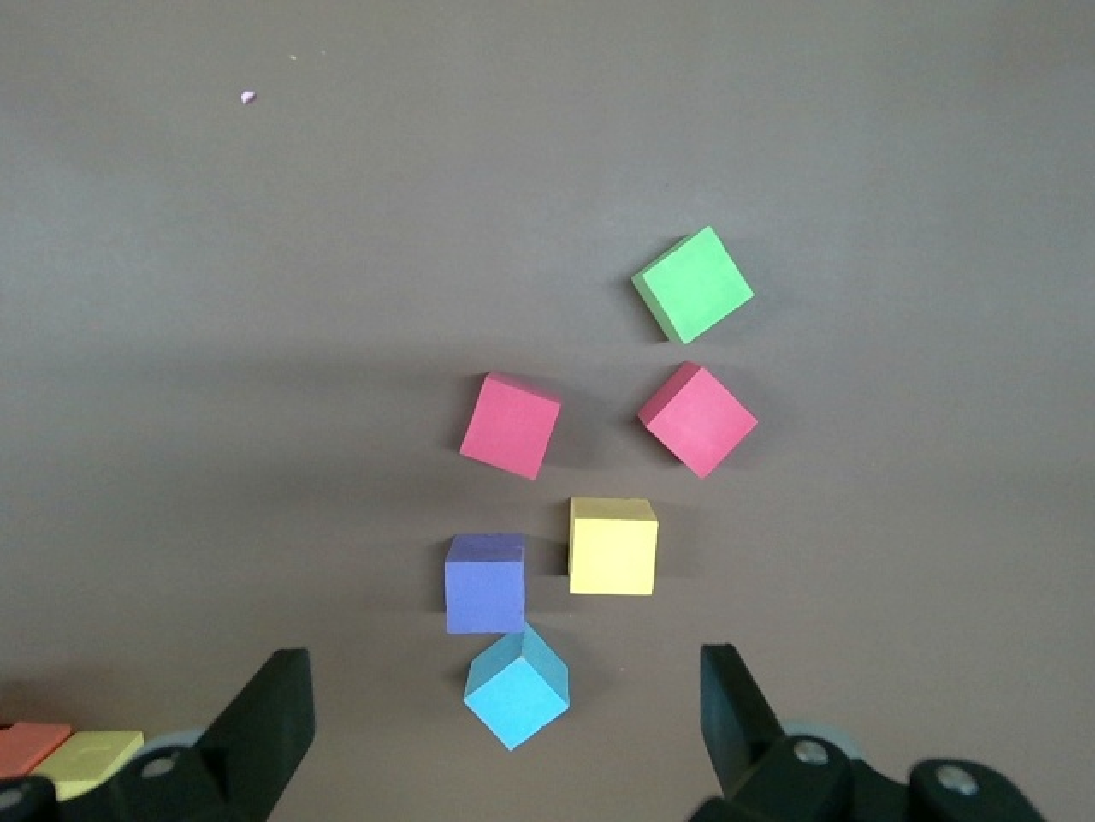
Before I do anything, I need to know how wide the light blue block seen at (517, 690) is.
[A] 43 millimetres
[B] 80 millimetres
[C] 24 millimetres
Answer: B
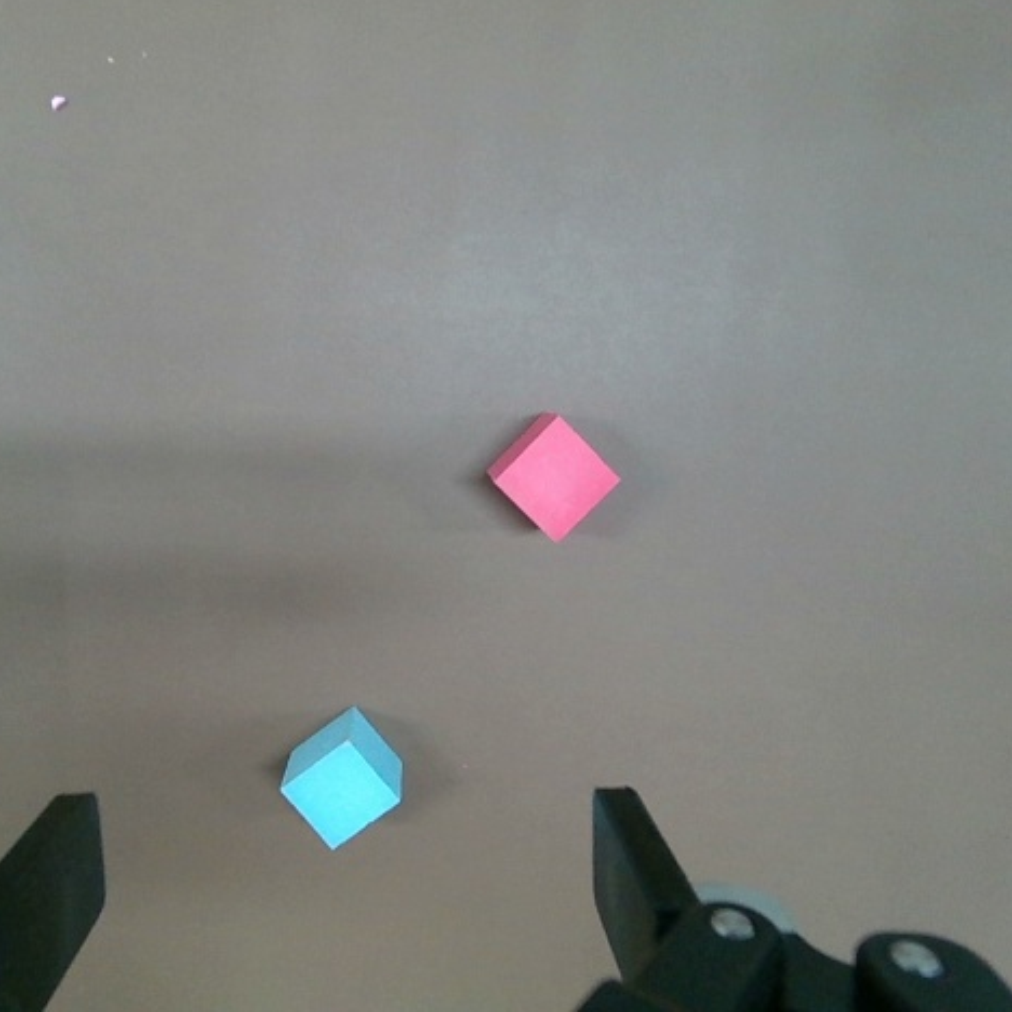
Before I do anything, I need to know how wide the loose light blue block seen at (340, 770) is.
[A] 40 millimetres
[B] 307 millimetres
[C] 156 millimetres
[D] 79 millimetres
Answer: D
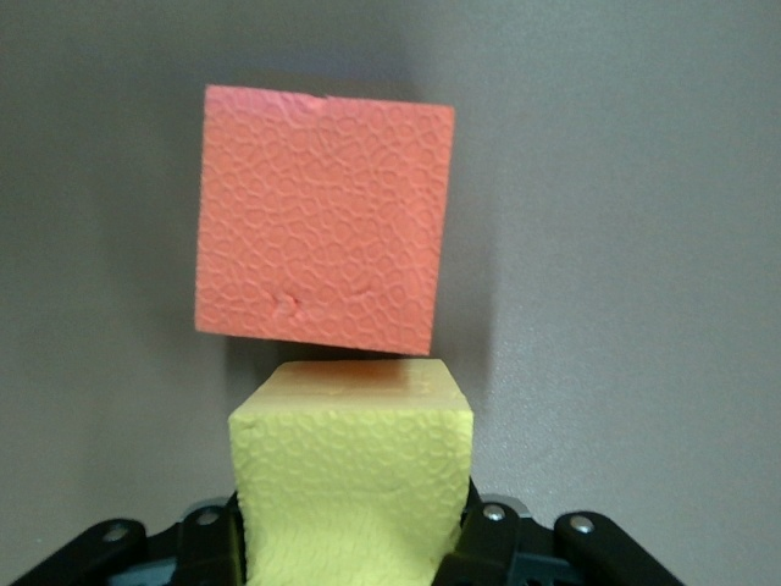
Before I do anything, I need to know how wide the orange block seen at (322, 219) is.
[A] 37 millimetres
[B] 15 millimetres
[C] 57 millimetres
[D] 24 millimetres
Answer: C
